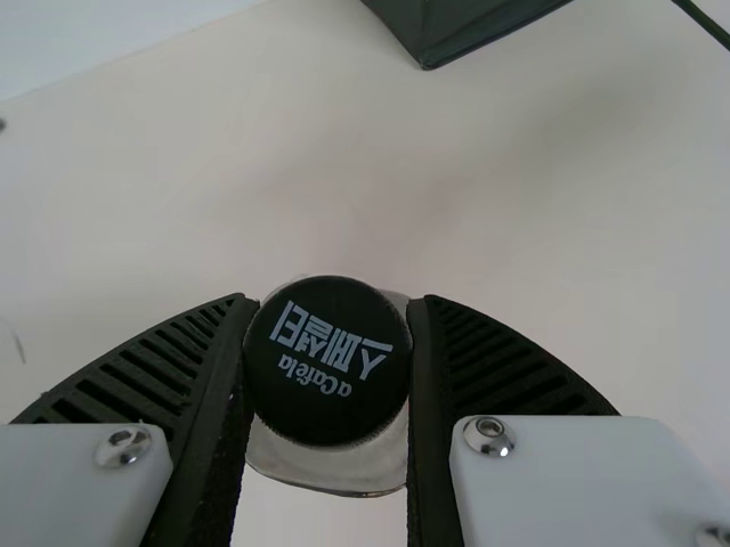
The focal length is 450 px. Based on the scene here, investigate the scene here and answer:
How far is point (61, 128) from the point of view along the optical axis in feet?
1.082

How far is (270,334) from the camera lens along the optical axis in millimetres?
101

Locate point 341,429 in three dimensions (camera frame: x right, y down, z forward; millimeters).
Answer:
(-5, 36, 97)

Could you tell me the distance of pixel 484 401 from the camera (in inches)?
3.28

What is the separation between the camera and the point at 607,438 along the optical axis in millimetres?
67

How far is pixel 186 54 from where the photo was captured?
364 millimetres

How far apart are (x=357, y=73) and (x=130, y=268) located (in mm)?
236

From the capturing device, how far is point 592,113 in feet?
1.257

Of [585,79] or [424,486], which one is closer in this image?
[424,486]

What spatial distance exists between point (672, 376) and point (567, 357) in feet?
0.248

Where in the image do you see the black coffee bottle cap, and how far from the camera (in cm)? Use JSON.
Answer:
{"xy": [327, 361], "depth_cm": 9.9}

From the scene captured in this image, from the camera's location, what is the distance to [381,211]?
13.00 inches

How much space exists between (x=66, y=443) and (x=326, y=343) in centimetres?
5.1

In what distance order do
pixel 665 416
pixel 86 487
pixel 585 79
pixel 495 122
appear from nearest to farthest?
1. pixel 86 487
2. pixel 665 416
3. pixel 495 122
4. pixel 585 79

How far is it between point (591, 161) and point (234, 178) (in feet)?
0.940

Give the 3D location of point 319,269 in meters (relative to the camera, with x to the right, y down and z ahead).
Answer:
(-0.031, 0.002, 0.310)

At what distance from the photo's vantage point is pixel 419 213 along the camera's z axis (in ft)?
1.091

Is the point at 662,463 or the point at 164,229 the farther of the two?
the point at 164,229
